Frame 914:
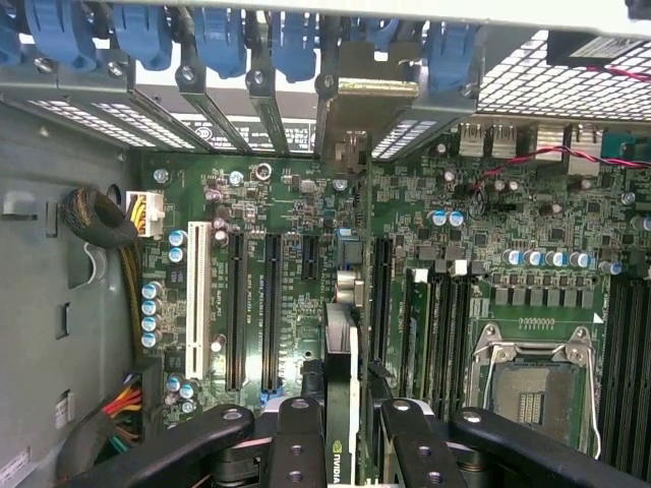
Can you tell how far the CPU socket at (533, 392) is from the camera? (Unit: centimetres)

23.8 centimeters.

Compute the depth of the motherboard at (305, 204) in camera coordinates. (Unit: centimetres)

22.8 centimeters.

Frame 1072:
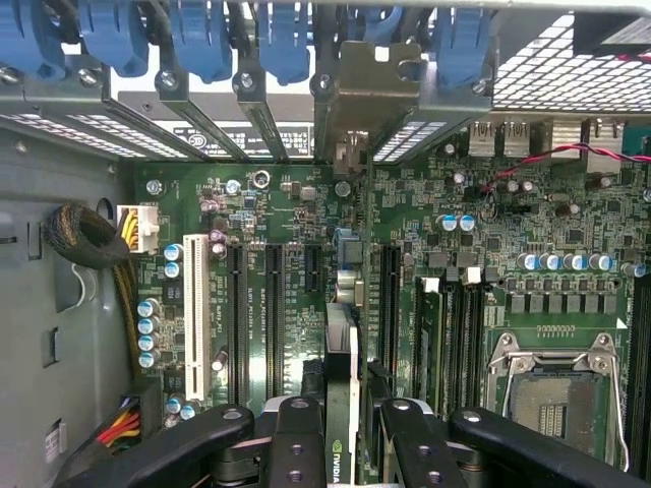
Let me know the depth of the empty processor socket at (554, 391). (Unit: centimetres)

22.4 centimeters.

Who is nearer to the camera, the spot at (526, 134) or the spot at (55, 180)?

The spot at (55, 180).

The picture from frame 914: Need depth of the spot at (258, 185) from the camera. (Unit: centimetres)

22.6 centimeters.

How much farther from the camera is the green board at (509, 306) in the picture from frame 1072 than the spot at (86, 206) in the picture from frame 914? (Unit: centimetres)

6.0 centimeters.

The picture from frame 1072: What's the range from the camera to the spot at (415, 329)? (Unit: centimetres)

22.0 centimeters.

